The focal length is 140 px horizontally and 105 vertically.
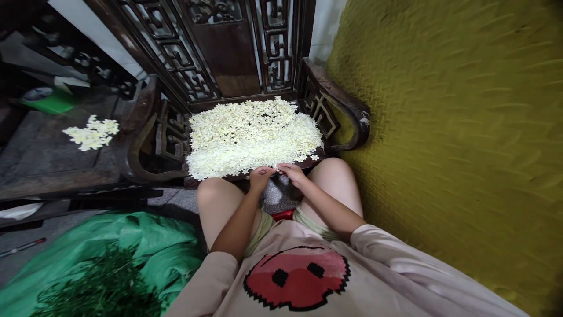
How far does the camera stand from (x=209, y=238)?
0.374 metres

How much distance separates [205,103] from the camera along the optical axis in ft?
2.100

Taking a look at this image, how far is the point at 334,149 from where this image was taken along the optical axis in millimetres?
589

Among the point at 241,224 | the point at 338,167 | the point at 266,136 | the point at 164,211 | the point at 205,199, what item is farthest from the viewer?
the point at 164,211

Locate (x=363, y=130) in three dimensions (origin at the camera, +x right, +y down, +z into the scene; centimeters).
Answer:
(21.9, -9.6, 35.2)

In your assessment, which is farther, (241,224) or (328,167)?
(328,167)

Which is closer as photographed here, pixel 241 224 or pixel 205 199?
pixel 241 224

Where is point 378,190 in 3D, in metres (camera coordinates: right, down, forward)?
(0.282, 0.116, 0.389)

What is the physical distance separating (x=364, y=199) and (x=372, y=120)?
32.8cm

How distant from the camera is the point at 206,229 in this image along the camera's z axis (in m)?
0.376

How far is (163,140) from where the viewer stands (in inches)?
17.54

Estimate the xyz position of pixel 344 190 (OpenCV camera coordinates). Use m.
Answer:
(0.193, 0.119, 0.396)

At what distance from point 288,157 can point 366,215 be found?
0.376 meters

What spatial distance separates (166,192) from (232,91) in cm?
86.5

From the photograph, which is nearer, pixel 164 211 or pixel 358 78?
pixel 358 78

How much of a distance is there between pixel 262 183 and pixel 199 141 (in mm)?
394

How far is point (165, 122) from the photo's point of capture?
477mm

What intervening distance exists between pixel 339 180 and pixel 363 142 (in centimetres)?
15.5

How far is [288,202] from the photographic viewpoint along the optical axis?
821 mm

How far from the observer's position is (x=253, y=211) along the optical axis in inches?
14.48

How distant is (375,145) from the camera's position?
37.0 centimetres

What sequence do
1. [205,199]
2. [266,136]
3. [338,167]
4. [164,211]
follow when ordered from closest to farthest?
[205,199]
[338,167]
[266,136]
[164,211]

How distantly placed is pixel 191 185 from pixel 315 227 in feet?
1.549
